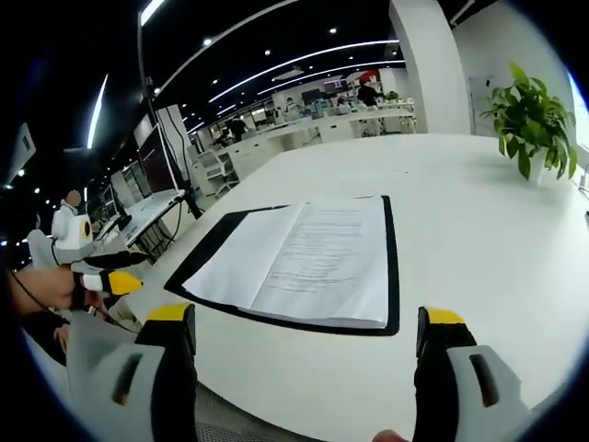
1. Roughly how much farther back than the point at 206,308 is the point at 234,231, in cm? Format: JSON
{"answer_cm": 19.7}
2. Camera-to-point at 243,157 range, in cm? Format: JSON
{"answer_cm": 271.1}
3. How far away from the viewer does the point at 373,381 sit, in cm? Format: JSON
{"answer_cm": 14.1}
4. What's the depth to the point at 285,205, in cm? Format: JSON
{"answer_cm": 52.4}
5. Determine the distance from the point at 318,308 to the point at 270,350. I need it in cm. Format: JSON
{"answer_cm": 8.4}
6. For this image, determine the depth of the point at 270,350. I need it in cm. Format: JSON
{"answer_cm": 20.5}
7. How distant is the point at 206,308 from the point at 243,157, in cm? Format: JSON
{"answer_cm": 278.4}
